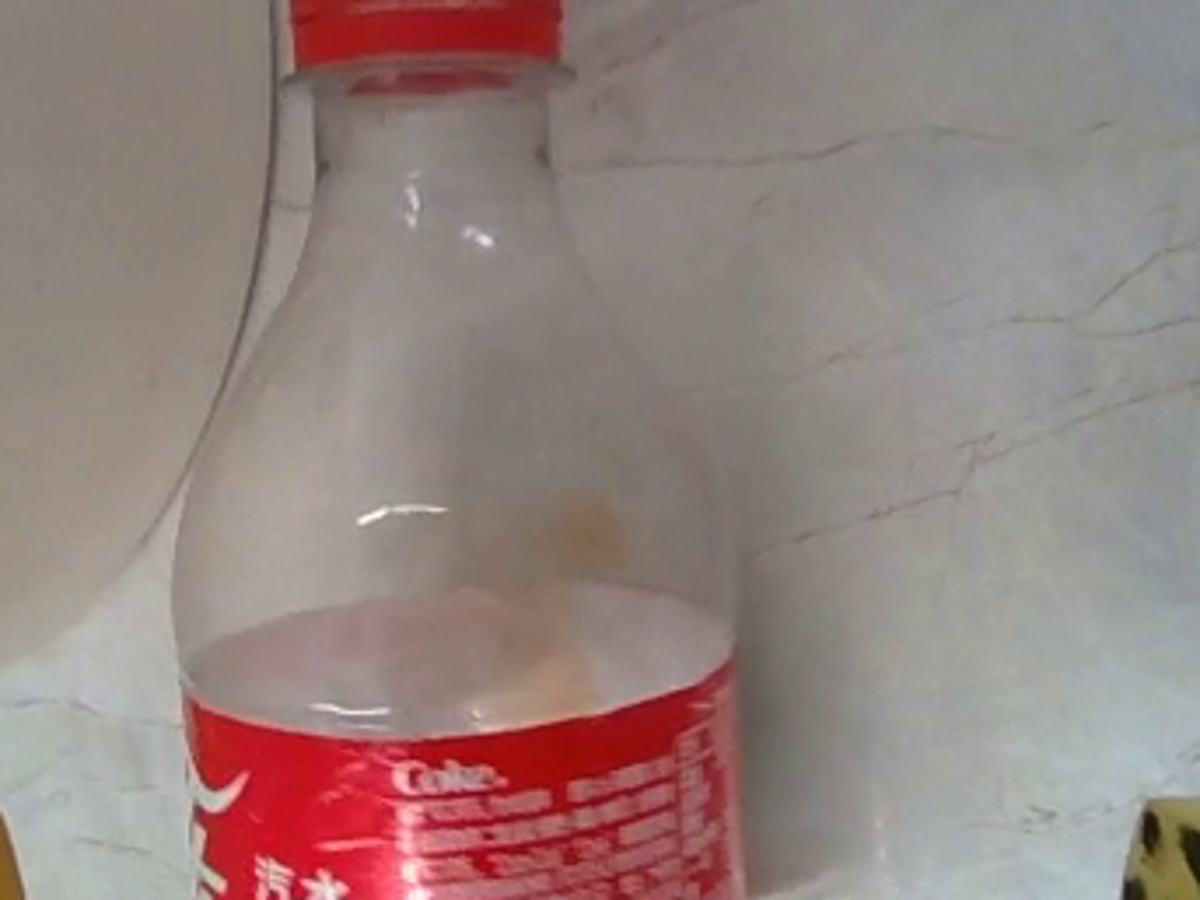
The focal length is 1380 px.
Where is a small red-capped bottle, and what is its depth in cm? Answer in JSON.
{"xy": [460, 558], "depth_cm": 12.8}
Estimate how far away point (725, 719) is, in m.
0.140
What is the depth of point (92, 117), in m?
0.168
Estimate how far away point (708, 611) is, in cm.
14.1
